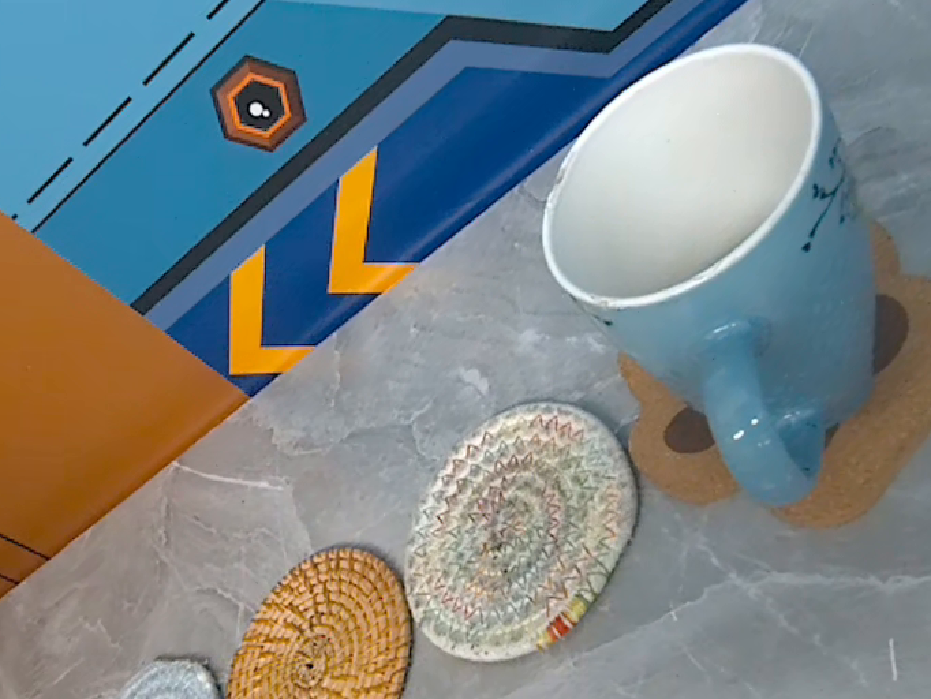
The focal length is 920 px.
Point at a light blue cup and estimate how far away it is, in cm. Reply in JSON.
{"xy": [698, 234], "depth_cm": 29.6}
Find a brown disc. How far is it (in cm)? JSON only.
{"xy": [325, 654], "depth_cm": 40.7}
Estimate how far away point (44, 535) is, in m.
0.644
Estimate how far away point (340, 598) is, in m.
0.418
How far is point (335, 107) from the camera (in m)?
0.470
